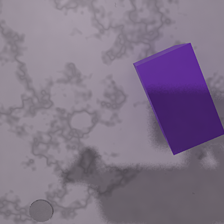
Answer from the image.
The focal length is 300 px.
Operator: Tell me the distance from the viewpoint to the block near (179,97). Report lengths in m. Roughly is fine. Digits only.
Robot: 0.20
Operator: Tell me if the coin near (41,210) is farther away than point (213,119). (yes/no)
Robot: Yes
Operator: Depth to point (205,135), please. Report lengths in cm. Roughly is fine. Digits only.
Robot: 21
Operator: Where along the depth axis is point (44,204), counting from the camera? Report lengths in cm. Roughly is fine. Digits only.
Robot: 28
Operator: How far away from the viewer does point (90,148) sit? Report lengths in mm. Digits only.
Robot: 274
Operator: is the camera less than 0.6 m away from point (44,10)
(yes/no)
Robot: Yes
